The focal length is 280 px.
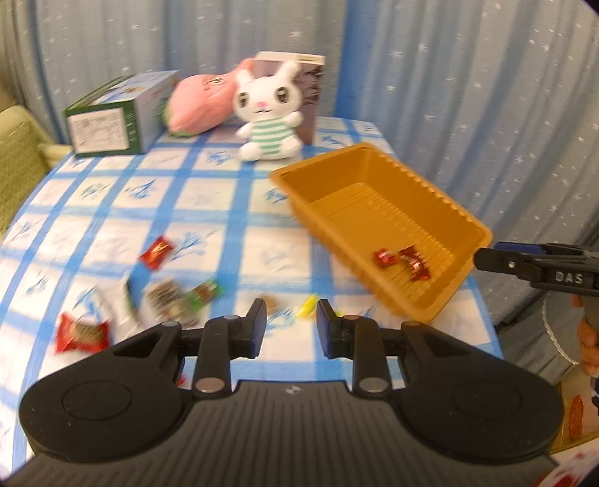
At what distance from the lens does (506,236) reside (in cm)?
89.9

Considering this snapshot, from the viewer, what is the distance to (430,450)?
0.037 metres

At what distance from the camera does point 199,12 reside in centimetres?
55.6

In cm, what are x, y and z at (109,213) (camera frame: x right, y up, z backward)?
(-29.9, 3.9, -38.6)

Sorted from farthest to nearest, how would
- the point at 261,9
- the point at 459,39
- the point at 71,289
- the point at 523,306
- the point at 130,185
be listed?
1. the point at 523,306
2. the point at 261,9
3. the point at 459,39
4. the point at 130,185
5. the point at 71,289

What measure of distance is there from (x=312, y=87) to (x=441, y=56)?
392mm

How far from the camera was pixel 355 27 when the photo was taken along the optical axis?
0.570 m

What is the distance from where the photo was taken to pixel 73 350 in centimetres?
21.2

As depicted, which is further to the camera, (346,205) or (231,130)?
(231,130)

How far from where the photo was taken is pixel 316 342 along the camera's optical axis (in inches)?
11.27

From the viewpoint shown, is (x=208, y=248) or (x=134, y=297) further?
(x=208, y=248)

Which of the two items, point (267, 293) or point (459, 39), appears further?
point (459, 39)

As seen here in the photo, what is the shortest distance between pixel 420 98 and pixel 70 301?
0.859 metres

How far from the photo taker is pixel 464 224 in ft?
1.185

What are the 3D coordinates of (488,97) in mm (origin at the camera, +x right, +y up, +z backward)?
(511, 364, -529)

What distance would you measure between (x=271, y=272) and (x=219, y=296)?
7.2 cm

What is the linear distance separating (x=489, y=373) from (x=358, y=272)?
0.900 feet

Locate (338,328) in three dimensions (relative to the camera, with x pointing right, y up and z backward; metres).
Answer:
(0.017, -0.035, -0.102)

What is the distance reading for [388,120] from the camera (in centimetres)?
71.5

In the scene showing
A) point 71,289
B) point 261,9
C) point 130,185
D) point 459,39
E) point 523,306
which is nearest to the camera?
point 71,289

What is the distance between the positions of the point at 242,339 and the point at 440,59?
0.783 meters

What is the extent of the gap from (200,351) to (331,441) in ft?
0.154

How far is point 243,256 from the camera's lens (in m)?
0.359
